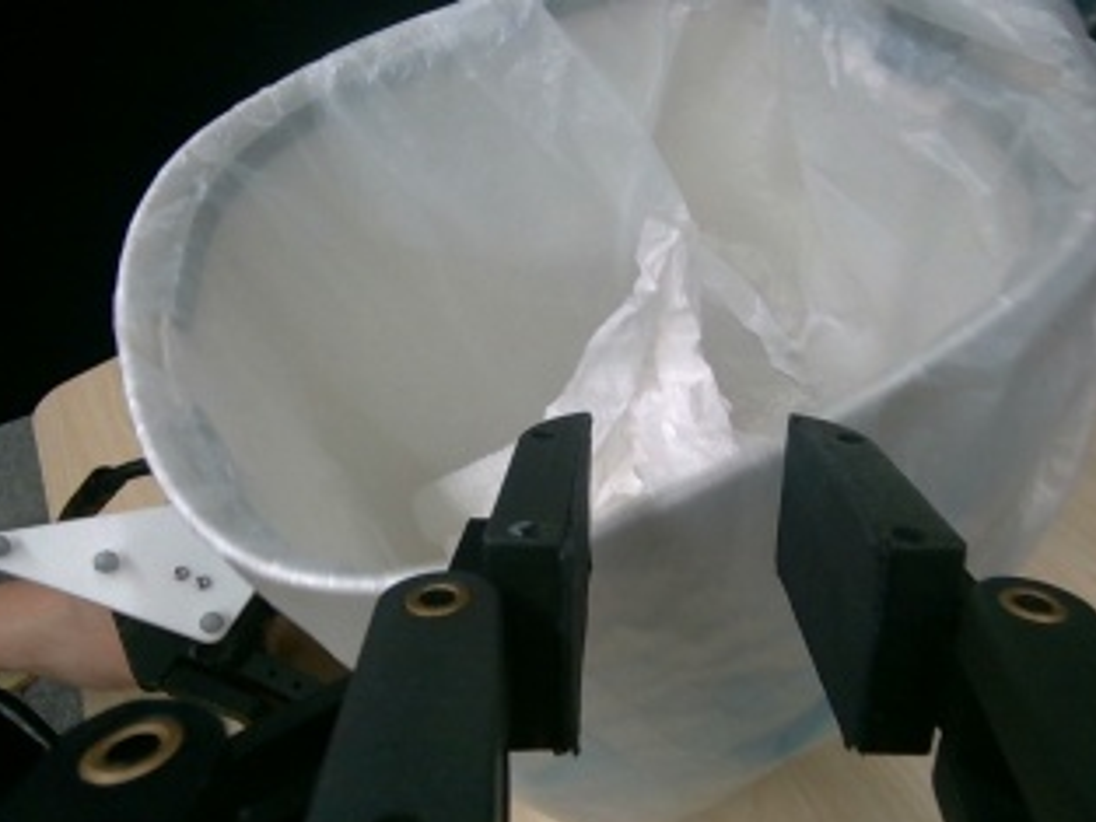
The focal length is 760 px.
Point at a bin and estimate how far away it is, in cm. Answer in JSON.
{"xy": [744, 201], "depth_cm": 27.1}
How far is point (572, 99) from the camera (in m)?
0.238
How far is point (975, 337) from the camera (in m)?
0.123
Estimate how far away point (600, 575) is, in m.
0.097
